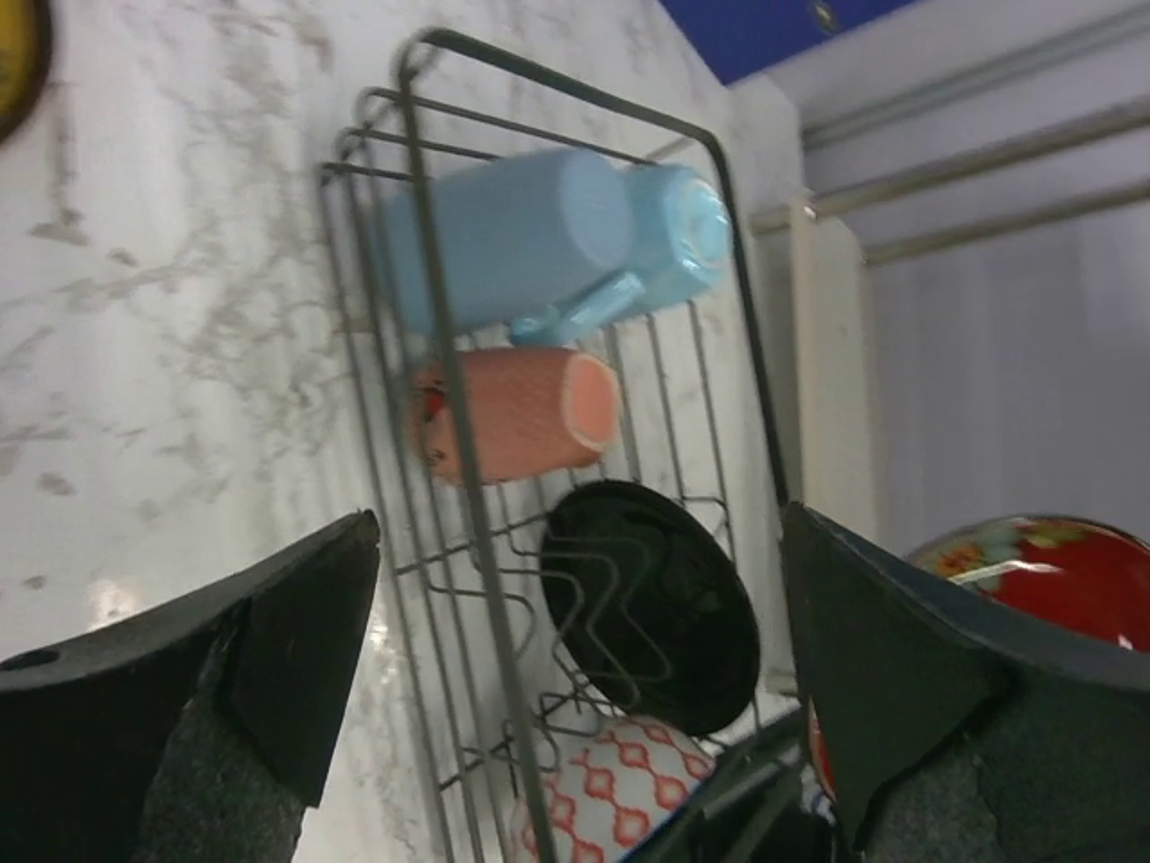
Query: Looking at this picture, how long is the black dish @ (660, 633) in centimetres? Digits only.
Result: 14.3
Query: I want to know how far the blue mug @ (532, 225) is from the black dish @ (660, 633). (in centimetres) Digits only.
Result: 21.9
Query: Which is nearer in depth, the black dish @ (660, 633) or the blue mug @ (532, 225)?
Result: blue mug
